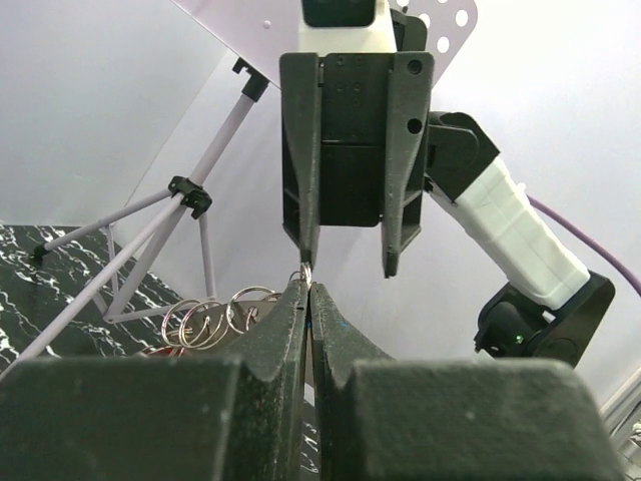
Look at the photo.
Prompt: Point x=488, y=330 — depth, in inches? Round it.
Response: around 18 inches

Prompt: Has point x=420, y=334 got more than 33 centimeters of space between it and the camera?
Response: yep

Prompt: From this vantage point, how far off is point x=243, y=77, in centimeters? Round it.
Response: around 84 centimeters

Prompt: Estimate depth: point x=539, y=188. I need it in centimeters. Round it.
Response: around 72 centimeters

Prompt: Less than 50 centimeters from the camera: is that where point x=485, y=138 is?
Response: yep

